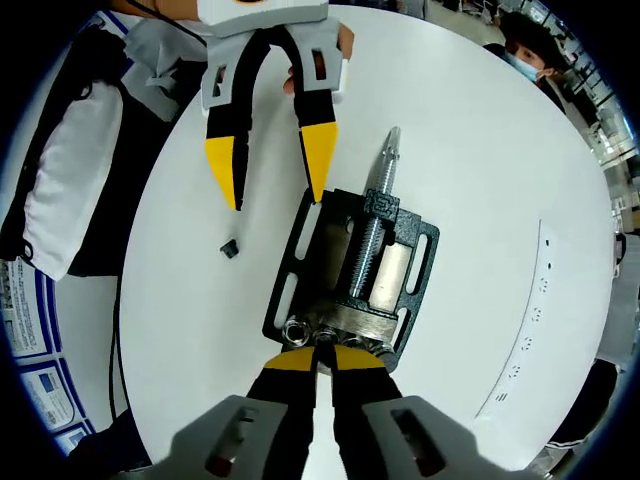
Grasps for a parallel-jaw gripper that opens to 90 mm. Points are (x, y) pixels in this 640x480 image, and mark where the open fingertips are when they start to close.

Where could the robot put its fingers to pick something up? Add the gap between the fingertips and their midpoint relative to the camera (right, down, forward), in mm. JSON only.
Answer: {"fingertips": [[230, 268], [236, 230]], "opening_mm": 39, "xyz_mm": [-92, 2, 202]}

